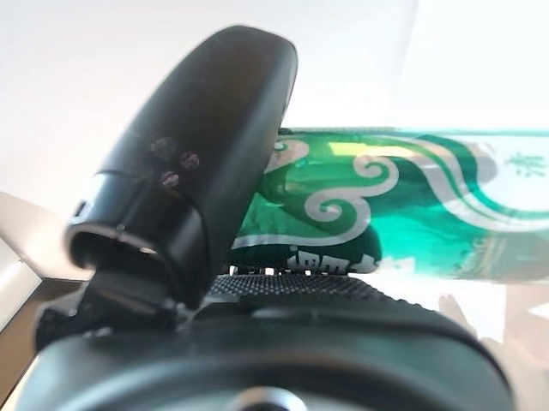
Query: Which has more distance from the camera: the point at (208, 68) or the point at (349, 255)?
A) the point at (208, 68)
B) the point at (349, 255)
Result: B
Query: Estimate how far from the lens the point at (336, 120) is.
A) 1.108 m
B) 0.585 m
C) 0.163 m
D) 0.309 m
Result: D
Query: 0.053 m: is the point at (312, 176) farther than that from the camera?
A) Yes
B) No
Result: A
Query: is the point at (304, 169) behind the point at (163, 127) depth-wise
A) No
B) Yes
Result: B
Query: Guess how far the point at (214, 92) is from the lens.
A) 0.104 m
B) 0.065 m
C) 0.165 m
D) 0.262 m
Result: B
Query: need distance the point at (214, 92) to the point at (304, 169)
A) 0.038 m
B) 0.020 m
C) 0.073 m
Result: A
